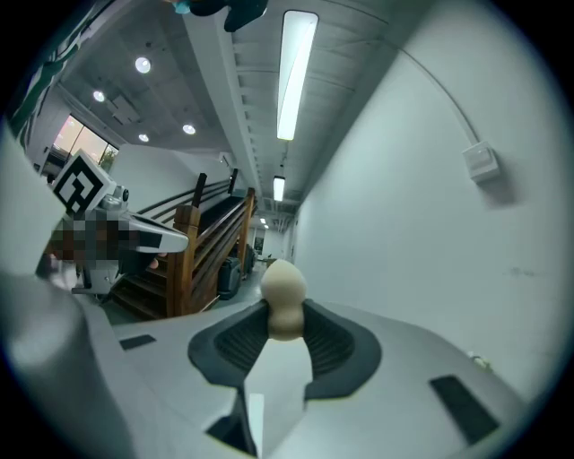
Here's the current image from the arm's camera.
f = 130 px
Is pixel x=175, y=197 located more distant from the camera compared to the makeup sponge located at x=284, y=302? yes
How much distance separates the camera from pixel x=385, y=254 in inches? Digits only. 20.9
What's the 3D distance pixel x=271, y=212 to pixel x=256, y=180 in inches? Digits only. 73.5
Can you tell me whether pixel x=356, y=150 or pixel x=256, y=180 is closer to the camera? pixel x=356, y=150
